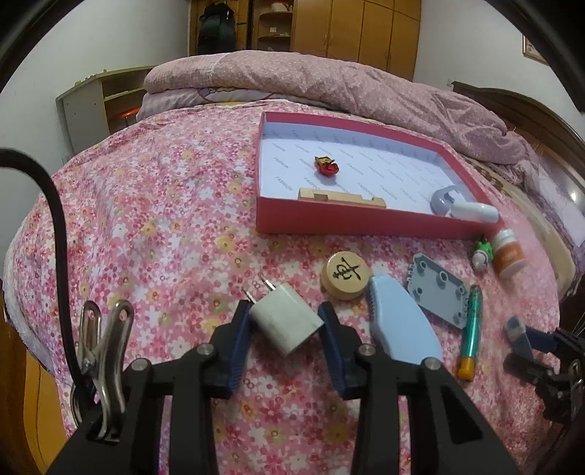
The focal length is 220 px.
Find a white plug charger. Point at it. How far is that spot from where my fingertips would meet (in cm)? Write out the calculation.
Where the fingertips would meet: pixel (283, 308), depth ≈ 13.1 cm
White plug charger: pixel (289, 325), depth ≈ 9.8 cm
Forward = object depth − fingertip depth = 9.8 − 13.1 = -3.3 cm
Right of the fingertips ≈ 0.3 cm
Down from the fingertips ≈ 0.0 cm
Distance = √(forward² + right² + down²) = √((-3.3)² + 0.3² + 0.0²) = 3.3 cm
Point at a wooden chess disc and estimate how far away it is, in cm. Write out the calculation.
Location: (346, 274)
Opposite edges: (330, 255), (359, 295)
Size in pixels = √((359 − 330)² + (295 − 255)²) = 49 px
Actual size ≈ 3.1 cm
Distance = focal length × actual size ÷ size in pixels = 220 × 3.1 ÷ 49 = 13.9 cm
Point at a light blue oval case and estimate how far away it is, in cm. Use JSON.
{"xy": [402, 322], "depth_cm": 11.5}
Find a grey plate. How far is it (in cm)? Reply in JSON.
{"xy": [437, 291], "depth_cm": 14.0}
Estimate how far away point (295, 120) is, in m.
0.25
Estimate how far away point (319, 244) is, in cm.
16.0
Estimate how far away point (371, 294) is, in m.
0.13
